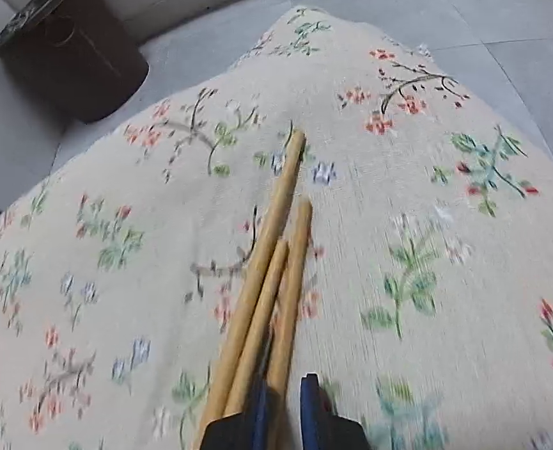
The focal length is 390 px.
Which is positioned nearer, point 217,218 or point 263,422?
point 263,422

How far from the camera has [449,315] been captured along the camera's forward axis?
0.116m

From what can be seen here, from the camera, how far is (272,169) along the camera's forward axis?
164 mm

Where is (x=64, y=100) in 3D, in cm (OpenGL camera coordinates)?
(-44.6, 28.2, -72.6)

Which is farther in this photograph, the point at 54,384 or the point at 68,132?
the point at 68,132

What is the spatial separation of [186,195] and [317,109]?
0.226ft

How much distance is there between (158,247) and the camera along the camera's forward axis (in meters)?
0.169

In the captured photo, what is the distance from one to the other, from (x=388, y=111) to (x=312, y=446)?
134 mm

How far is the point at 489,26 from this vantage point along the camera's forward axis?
0.547 metres

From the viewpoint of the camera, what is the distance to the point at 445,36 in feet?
1.845

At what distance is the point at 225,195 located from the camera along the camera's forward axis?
167mm

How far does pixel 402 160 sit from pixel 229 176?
72 mm

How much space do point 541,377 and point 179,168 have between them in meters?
0.169

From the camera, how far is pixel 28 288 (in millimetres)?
191

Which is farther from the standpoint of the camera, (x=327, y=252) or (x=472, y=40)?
(x=472, y=40)

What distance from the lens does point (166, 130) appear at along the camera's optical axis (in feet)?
0.632

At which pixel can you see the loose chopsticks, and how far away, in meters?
[273,228], 0.151 meters

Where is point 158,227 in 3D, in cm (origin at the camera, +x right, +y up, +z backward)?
(-5.3, 0.0, -17.3)
